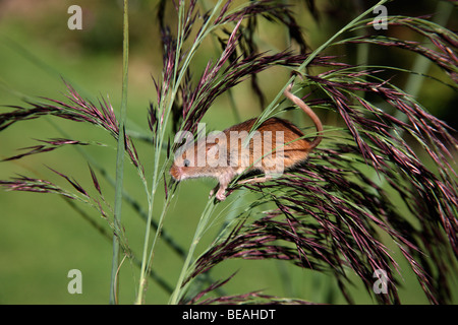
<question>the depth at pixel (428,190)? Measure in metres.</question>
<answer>0.218 metres</answer>
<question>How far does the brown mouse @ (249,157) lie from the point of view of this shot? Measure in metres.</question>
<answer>0.310 metres</answer>
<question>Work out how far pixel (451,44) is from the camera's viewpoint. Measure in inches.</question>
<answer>8.5 inches</answer>
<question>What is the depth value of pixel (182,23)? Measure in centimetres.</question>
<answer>23.4 centimetres</answer>
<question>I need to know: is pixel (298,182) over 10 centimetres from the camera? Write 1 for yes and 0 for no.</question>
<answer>1</answer>
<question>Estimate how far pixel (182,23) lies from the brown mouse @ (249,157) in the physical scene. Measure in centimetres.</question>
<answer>8.9 centimetres</answer>
